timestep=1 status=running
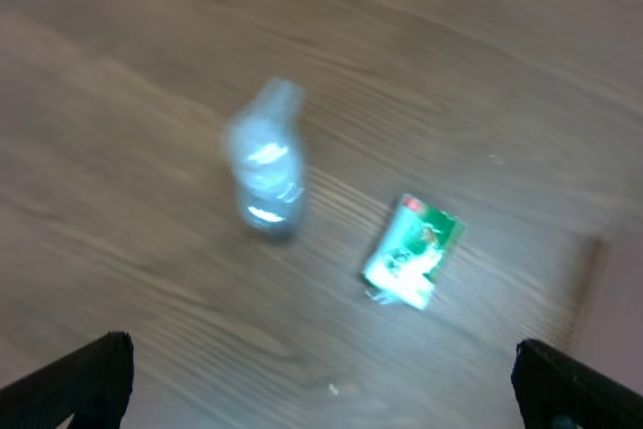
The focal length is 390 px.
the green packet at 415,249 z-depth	0.34 m
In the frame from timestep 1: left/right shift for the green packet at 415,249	right: 0.08 m
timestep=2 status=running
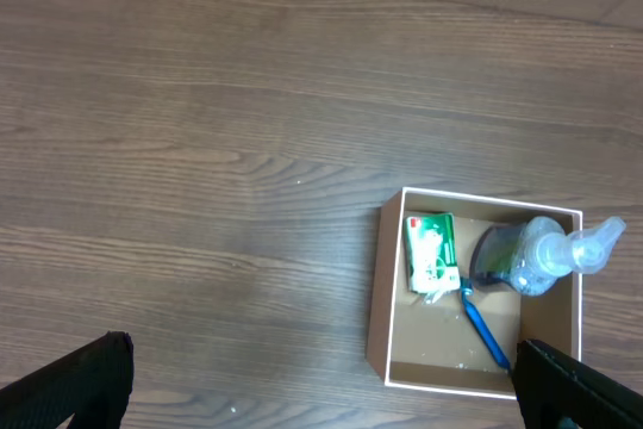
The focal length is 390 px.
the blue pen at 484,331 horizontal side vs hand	right
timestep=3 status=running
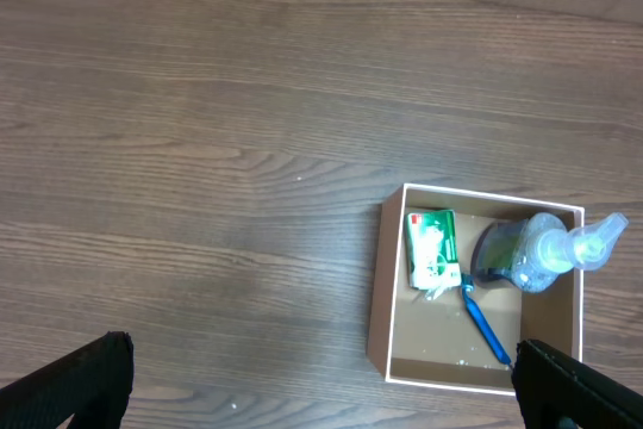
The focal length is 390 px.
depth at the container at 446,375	0.39 m
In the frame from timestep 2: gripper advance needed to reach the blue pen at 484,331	0.28 m
